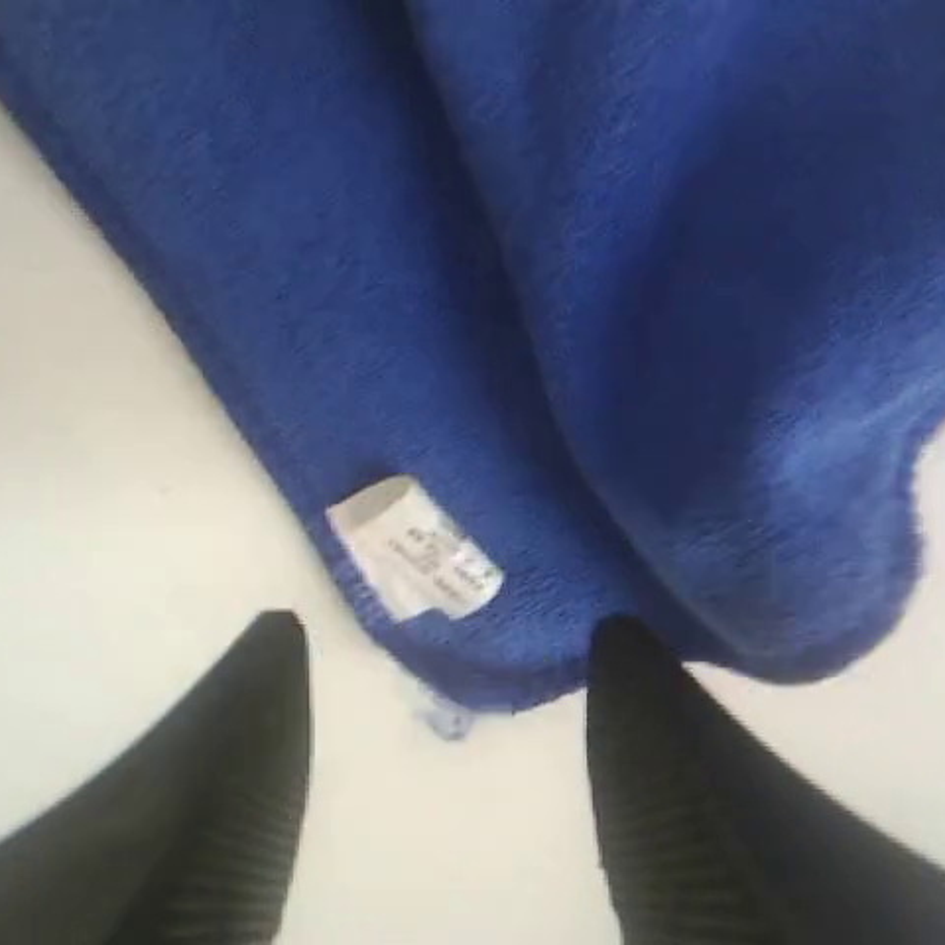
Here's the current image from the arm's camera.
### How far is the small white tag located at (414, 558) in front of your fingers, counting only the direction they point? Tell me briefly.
Looks like 4.5 centimetres.

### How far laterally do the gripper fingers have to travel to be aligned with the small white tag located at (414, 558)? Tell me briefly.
About 0.4 centimetres to the left, I think.

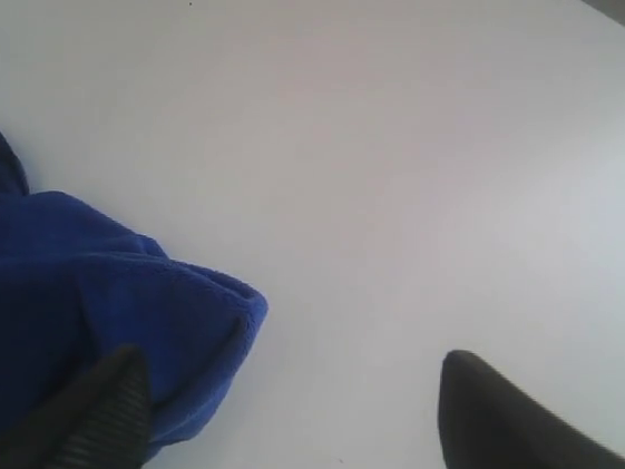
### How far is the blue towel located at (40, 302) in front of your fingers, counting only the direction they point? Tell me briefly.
Looks like 16.2 centimetres.

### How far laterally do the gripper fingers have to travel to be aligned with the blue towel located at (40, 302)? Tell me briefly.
About 13.1 centimetres to the left, I think.

